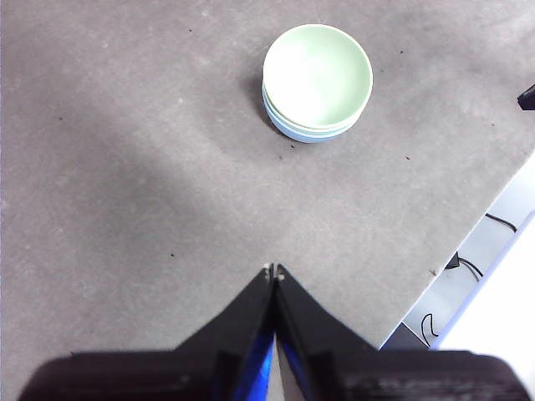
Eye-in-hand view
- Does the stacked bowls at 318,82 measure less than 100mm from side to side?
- nope
